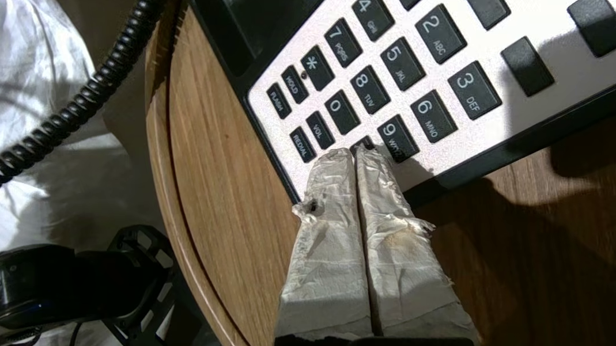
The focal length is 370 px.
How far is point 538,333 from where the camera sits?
0.149 metres

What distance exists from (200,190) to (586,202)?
0.224 meters

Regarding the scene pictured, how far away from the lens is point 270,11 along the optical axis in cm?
17.2

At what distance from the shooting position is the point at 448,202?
0.162 meters

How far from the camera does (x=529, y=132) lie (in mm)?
101

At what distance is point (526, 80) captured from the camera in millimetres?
98

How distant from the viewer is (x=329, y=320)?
69mm

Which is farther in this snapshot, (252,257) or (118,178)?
(118,178)

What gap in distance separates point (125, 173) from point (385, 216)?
50.7cm

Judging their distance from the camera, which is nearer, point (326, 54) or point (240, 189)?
point (326, 54)

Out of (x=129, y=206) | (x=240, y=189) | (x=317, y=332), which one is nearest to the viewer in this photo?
(x=317, y=332)

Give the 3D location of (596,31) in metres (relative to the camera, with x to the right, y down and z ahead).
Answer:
(0.069, -0.034, 0.086)

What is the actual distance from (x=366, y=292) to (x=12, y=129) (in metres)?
0.469

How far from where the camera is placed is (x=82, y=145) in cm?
46.3

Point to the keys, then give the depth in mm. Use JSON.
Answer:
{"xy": [404, 64], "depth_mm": 119}

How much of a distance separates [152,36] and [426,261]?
0.794 ft

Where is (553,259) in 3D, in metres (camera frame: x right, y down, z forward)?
(0.097, 0.034, 0.141)

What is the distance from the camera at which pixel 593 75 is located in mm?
89
